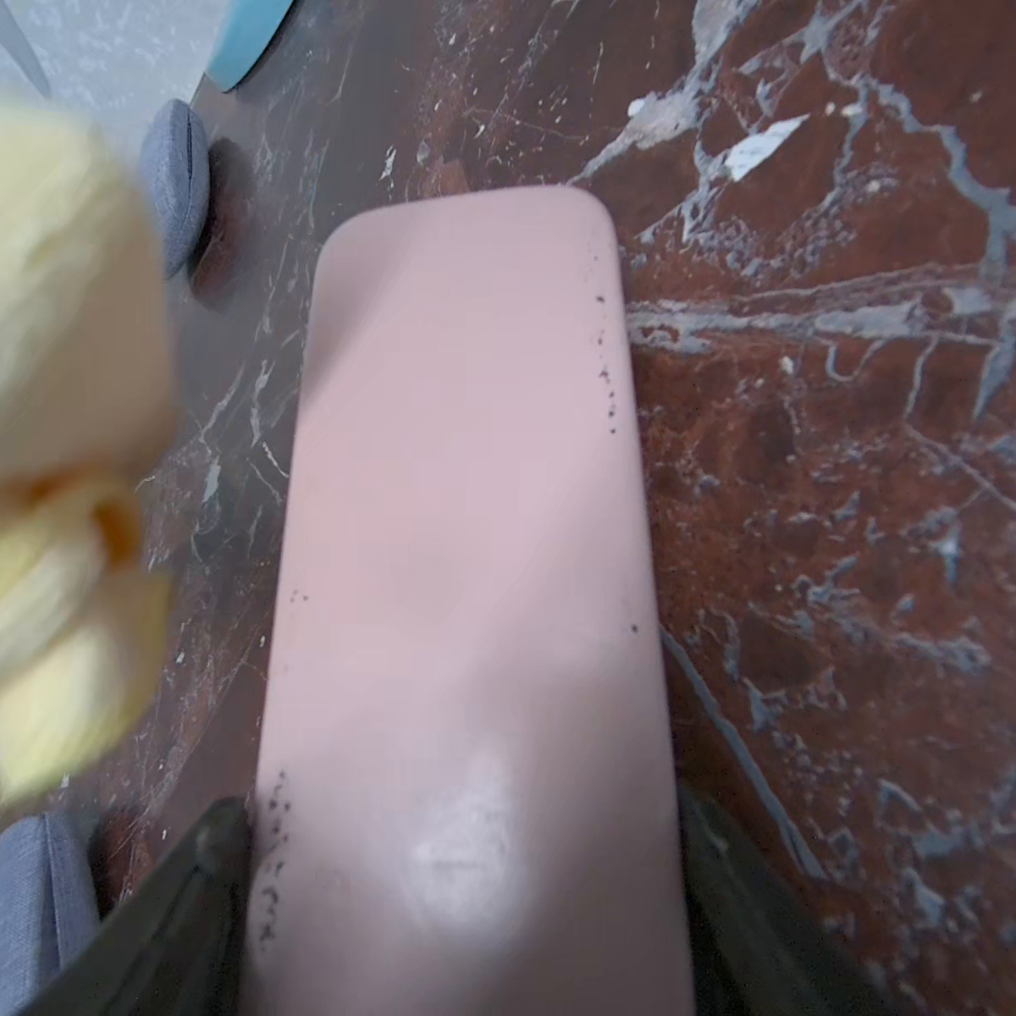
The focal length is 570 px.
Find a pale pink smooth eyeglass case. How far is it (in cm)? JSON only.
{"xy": [468, 880], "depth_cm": 8.4}
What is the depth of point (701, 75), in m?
0.147
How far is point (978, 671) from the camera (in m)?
0.084
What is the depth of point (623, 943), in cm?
7.9
